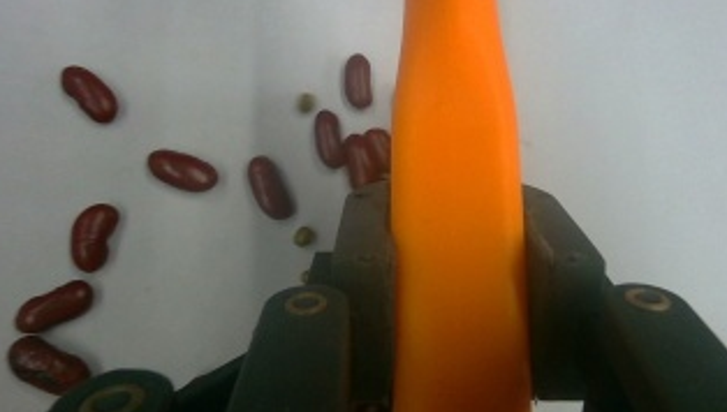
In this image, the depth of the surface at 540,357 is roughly 68 mm.
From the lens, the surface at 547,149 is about 164 mm away.
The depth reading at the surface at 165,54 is 133 mm.
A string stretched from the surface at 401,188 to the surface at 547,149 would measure 109 mm.
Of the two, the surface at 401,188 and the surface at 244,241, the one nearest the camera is the surface at 401,188.
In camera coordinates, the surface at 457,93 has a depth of 72 mm.
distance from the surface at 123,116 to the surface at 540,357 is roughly 110 mm
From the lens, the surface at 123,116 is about 128 mm away.
